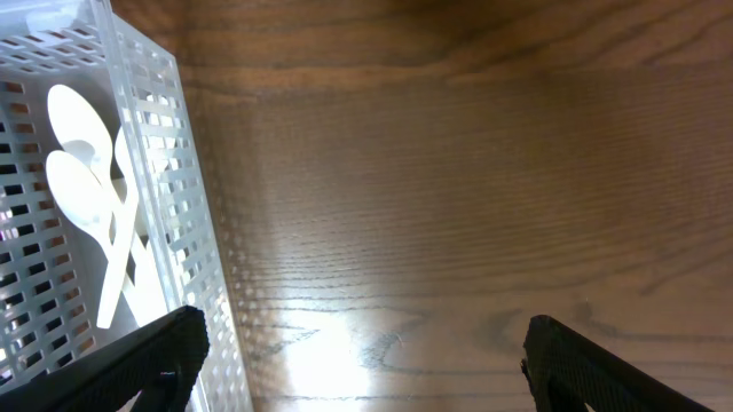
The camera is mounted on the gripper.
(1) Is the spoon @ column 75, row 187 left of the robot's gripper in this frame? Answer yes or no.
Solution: yes
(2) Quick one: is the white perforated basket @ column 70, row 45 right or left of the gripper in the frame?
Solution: left
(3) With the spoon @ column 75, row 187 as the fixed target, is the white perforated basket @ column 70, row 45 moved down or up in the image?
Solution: down
